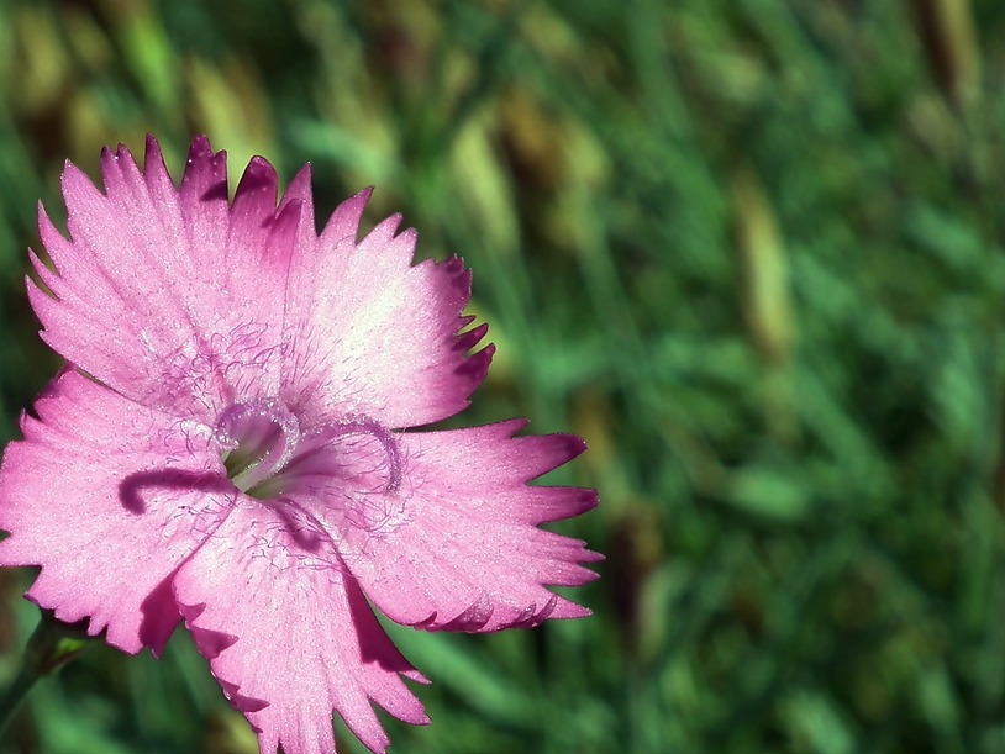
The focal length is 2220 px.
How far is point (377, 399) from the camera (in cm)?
10.6
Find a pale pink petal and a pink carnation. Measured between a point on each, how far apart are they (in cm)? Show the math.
Pale pink petal: at (458, 527), depth ≈ 10.2 cm
Pink carnation: at (273, 451), depth ≈ 10.5 cm
Offset across the image ≈ 0.9 cm
Depth offset = 10.5 − 10.2 = 0.3 cm
Distance = √(offset across the image² + depth offset²) = √(0.9² + 0.3²) = 0.9 cm
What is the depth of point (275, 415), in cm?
10.4
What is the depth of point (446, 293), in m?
0.106
